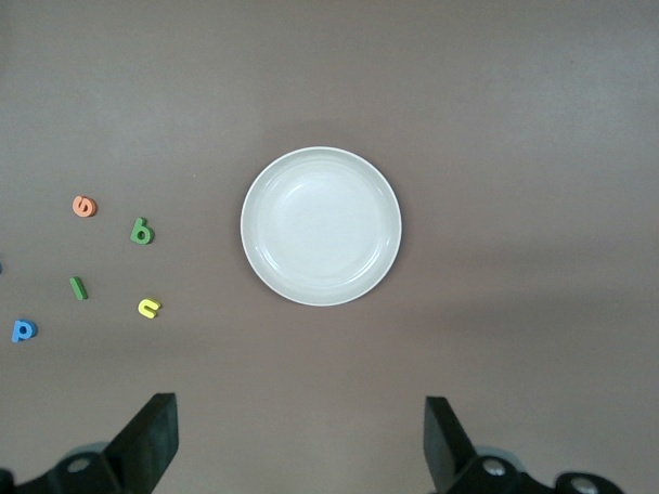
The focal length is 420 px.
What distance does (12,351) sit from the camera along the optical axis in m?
0.587

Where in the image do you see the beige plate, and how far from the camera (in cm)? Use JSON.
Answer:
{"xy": [321, 225], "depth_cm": 53.8}

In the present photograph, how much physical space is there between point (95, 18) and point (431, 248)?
50.0 centimetres

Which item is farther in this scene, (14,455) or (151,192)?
(14,455)

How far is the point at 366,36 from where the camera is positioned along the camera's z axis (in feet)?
1.644

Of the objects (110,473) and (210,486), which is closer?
(110,473)

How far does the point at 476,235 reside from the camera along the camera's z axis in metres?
0.538

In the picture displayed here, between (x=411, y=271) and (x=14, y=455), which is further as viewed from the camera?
(x=14, y=455)

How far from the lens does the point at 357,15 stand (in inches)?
19.59

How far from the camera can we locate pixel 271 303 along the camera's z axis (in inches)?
22.17

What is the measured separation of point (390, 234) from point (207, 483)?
1.503 feet

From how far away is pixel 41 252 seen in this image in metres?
0.560

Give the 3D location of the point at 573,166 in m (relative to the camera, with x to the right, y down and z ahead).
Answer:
(0.306, -0.101, 0.520)

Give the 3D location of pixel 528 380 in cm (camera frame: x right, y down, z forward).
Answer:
(27.4, 18.5, 57.0)

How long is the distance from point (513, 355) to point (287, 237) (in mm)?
344

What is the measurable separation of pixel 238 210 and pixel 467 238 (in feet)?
0.974

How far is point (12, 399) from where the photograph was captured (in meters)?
0.600

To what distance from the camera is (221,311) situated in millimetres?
567
